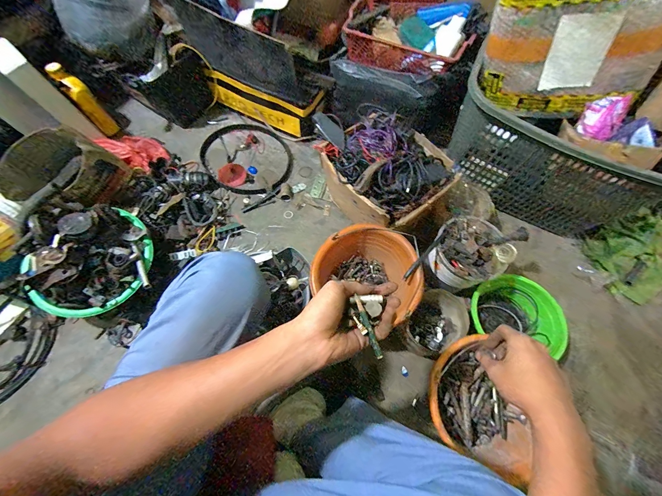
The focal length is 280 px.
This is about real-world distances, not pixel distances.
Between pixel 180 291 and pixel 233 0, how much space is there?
2.539 ft

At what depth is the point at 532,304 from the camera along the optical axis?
2.430 ft

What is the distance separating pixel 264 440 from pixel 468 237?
1.996 ft

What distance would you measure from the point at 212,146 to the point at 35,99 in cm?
45.6

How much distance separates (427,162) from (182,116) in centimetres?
87.2

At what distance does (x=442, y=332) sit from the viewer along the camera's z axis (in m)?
0.740

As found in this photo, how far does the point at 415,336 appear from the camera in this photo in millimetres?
734

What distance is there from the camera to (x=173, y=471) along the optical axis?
0.368 metres

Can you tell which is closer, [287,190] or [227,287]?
[227,287]

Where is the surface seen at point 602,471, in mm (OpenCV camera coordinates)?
(642, 529, 669)

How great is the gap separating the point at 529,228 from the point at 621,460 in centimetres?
60.8

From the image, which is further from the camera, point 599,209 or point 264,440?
point 599,209

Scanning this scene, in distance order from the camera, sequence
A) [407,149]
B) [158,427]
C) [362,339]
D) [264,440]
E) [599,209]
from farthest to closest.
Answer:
[599,209] > [407,149] > [264,440] > [362,339] > [158,427]

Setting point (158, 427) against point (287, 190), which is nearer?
point (158, 427)

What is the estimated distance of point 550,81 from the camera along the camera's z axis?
2.097ft

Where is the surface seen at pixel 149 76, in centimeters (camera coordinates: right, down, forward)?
(-58.1, -55.1, 90.6)

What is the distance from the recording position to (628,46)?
1.828 ft

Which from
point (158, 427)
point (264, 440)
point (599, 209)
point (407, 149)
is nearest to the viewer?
point (158, 427)

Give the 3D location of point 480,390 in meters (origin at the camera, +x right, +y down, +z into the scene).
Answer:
(0.325, 0.309, 0.613)

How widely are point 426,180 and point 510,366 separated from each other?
418mm

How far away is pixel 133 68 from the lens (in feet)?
2.945

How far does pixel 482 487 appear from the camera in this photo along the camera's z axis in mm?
325

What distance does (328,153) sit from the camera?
74.3cm
